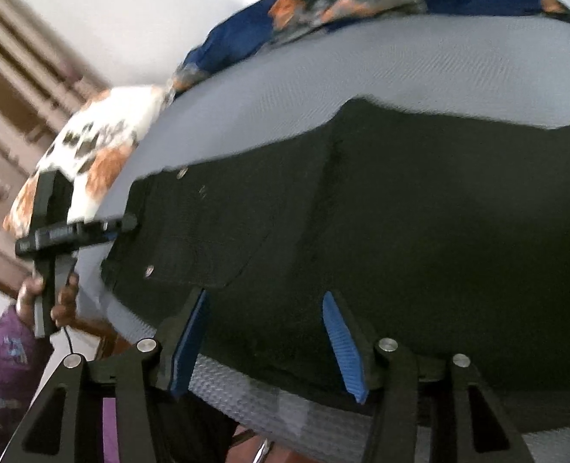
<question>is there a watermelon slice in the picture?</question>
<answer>no, there isn't</answer>
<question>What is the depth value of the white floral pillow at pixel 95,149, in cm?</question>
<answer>56 cm.</answer>
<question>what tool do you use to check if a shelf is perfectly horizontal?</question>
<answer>a spirit level</answer>
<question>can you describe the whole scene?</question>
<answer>a dark garment lies spread over a grey fabric surface, with a black gripper with blue tips reaching in from the bottom. at the left, a hand holds another black gripper by the edge of the garment. there's white and orange floral fabric at the left and dark blue patterned fabric along the top.</answer>
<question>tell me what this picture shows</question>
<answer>a dark piece of clothing is spread out on a grey surface, with a blue-tipped gripper in front and another gripper at the left.</answer>
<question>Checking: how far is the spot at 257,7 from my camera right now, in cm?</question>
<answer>40 cm.</answer>
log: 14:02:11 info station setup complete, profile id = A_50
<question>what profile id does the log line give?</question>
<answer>A_50</answer>
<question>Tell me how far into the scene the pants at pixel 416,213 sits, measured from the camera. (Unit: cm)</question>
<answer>15 cm.</answer>
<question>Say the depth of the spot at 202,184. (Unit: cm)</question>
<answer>25 cm.</answer>
